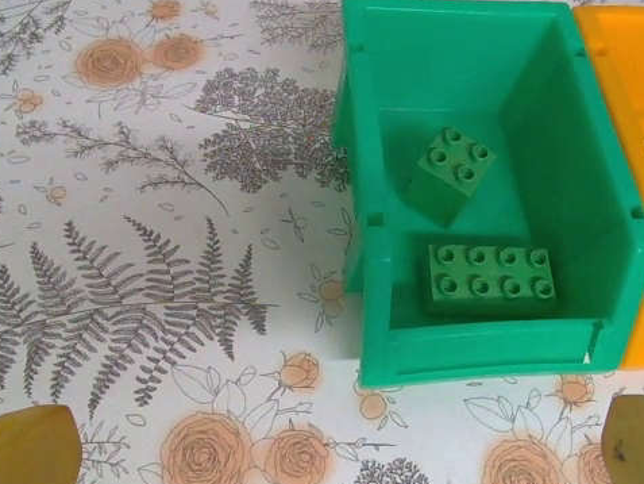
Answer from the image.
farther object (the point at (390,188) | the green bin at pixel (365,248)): the point at (390,188)
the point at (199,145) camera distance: 31 centimetres
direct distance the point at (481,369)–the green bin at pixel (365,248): 8 centimetres
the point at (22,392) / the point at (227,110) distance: 19 centimetres
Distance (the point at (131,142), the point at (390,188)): 15 centimetres
